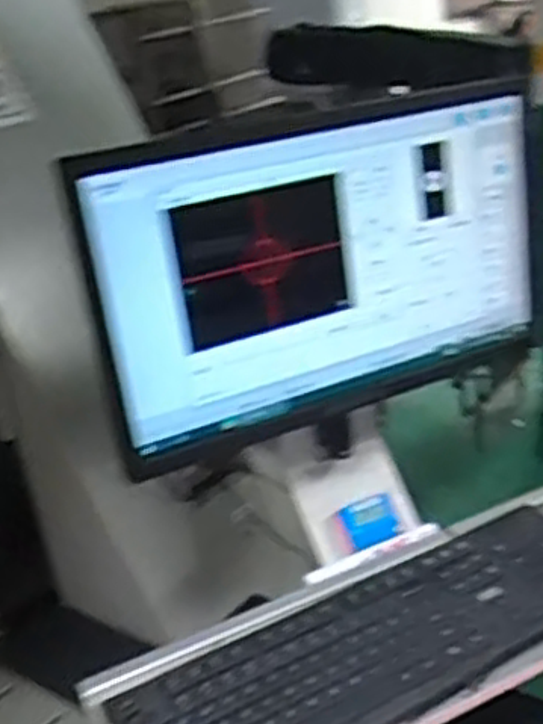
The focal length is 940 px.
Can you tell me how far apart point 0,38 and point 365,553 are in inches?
26.92

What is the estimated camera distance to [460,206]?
2.853 feet

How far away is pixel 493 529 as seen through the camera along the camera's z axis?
0.881 metres

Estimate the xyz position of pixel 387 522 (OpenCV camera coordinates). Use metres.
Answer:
(0.114, 0.157, 0.917)

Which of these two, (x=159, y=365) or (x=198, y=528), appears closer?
(x=159, y=365)

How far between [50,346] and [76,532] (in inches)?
8.02

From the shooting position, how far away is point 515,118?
0.860 m

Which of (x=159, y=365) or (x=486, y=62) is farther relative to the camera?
(x=486, y=62)

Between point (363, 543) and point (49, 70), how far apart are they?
63.5 cm

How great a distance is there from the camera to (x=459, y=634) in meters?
0.772

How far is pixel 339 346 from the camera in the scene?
84.2cm

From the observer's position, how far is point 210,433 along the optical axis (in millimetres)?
800

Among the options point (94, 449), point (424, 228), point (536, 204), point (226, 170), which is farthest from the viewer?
point (536, 204)

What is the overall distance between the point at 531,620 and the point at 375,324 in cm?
29.2

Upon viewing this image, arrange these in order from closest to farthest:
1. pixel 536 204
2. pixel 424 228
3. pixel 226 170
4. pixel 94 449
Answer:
pixel 226 170, pixel 424 228, pixel 94 449, pixel 536 204

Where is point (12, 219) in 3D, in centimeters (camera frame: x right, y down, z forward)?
(-27.4, -15.1, 102.4)

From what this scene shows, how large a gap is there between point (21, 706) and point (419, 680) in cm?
43.1

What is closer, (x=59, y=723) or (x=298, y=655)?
(x=298, y=655)

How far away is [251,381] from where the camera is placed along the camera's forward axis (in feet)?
2.639

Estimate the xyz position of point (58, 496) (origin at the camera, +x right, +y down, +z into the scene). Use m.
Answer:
(-0.228, 0.145, 1.027)

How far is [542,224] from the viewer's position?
280.2 cm

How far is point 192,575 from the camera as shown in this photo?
41.12 inches

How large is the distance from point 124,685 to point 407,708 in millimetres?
221
